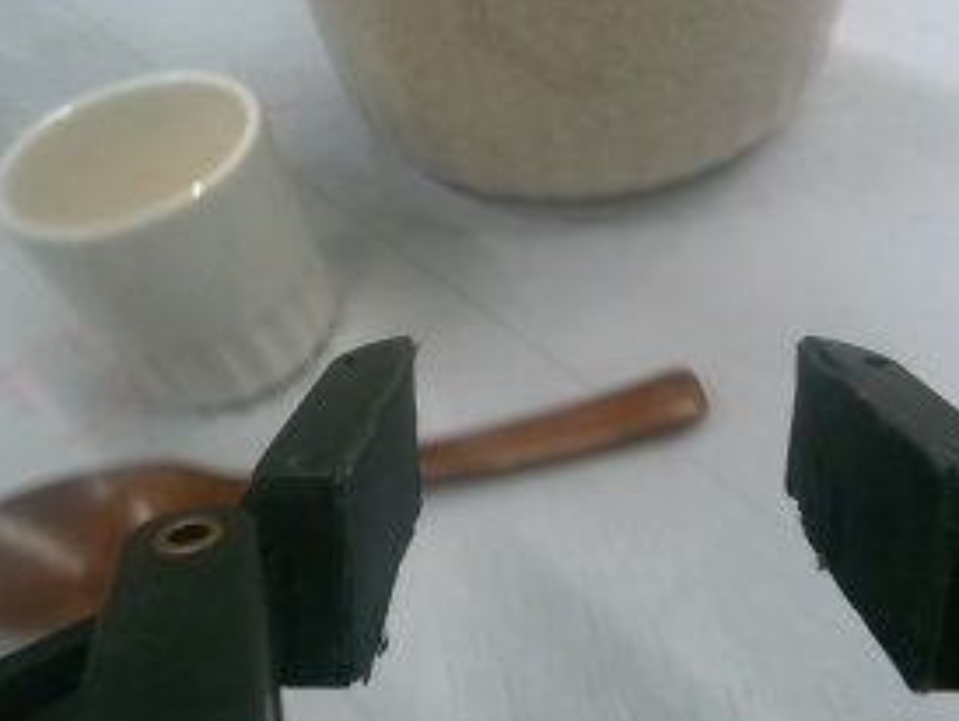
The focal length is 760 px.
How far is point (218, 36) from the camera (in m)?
0.355
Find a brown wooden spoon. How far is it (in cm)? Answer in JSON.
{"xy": [15, 572], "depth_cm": 18.2}
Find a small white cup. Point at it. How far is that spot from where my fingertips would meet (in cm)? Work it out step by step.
Where the fingertips would meet: pixel (597, 396), depth ≈ 11.2 cm
Small white cup: pixel (225, 330), depth ≈ 18.8 cm
Ahead = object depth − fingertip depth = 18.8 − 11.2 = 7.6 cm
Right of the fingertips ≈ -8.6 cm
Down from the fingertips ≈ -1.2 cm
Distance = √(ahead² + right² + down²) = √(7.6² + (-8.6)² + (-1.2)²) = 11.5 cm
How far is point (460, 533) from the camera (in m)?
0.181
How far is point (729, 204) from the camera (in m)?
0.244
